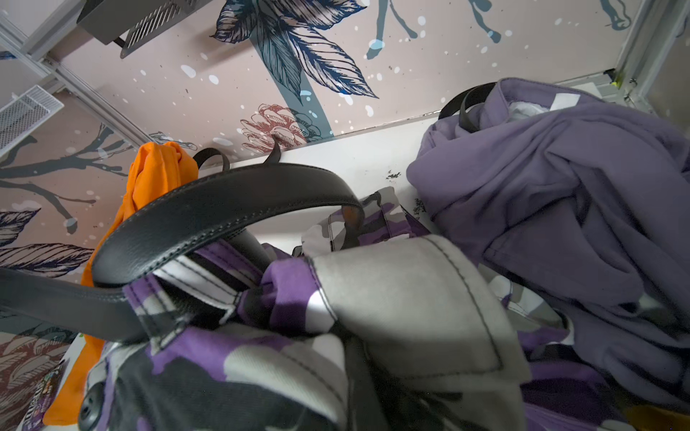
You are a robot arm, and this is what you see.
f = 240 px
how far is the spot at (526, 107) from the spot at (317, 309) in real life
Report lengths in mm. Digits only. 470
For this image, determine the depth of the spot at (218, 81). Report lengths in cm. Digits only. 60.6
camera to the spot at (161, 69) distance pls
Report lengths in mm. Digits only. 609
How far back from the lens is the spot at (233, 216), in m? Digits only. 0.091
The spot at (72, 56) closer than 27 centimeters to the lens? no
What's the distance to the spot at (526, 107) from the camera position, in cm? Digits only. 39.2
